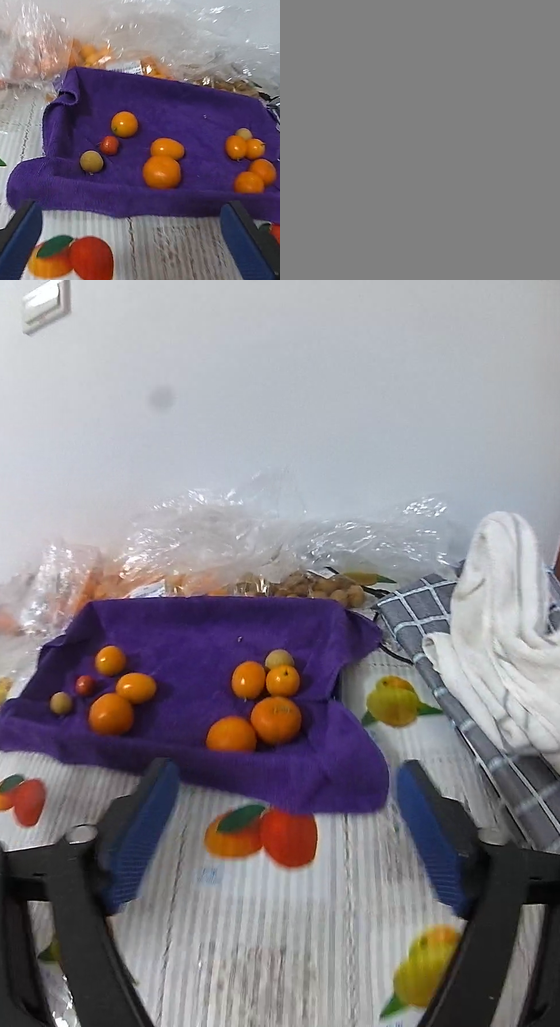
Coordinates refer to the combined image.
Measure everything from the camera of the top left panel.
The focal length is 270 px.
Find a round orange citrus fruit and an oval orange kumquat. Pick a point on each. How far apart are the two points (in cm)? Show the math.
Round orange citrus fruit: pixel (124, 124), depth ≈ 34.0 cm
Oval orange kumquat: pixel (167, 148), depth ≈ 32.4 cm
Offset in the image plane ≈ 6.0 cm
Depth offset = 34.0 - 32.4 = 1.6 cm
Total distance = √(offset in the image plane² + depth offset²) = √(6.0² + 1.6²) = 6.2 cm
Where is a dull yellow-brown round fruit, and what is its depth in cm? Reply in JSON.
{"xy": [91, 161], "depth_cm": 29.6}
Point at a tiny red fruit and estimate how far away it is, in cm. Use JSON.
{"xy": [110, 144], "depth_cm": 32.0}
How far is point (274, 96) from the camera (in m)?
0.517
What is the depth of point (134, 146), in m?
0.347
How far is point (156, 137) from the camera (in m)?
0.367
